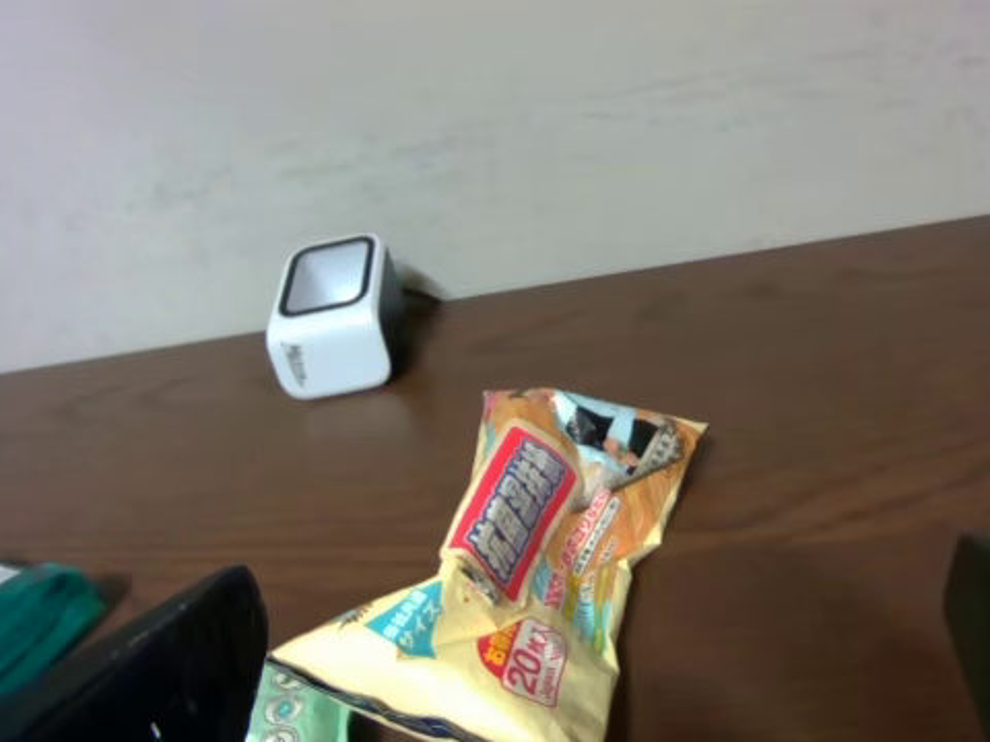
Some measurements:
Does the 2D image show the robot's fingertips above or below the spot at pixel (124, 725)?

The robot's fingertips appear above the spot at pixel (124, 725) in the 2D image.

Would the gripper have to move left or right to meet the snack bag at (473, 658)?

It's left for the snack bag at (473, 658).

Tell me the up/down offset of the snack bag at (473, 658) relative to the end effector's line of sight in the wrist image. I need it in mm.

Approximately 118 mm down.

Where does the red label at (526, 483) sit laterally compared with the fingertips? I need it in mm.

29 mm left, more or less.

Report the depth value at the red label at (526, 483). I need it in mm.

Its depth is about 305 mm.

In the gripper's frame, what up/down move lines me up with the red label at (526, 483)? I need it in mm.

It's 103 mm down.

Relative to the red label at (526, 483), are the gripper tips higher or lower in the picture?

In the picture, the gripper tips appear lower than the red label at (526, 483).

